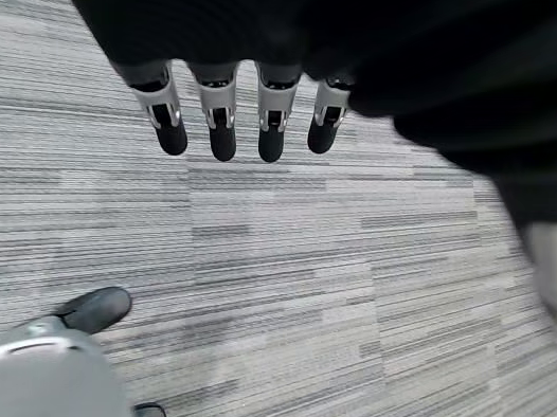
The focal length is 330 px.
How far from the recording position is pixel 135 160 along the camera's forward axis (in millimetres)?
645

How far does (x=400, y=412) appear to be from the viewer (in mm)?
882

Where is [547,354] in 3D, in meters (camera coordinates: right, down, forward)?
(0.977, 0.530, 1.199)

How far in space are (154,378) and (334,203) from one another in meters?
0.581

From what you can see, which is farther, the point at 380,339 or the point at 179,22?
the point at 380,339

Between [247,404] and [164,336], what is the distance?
0.236m

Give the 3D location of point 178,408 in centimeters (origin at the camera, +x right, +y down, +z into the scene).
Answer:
(-19.5, 39.0, 62.1)

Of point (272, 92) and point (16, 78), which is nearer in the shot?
point (272, 92)

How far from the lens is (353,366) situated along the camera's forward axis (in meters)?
0.828

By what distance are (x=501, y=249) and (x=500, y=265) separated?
0.186ft

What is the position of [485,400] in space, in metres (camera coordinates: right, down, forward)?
(0.652, 0.607, 1.030)

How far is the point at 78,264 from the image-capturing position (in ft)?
1.899

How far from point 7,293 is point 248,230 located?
0.450 metres

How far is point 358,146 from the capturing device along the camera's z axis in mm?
956

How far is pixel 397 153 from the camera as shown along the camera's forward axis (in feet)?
3.358

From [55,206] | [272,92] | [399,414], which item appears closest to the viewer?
[272,92]

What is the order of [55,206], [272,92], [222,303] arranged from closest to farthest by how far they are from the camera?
[272,92]
[55,206]
[222,303]

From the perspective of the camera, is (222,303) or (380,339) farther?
(380,339)

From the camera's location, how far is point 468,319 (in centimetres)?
105.8

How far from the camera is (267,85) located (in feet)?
0.493

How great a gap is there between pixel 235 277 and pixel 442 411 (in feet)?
2.481

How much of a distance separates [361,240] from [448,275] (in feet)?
1.174

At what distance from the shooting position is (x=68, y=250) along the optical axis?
0.576 metres
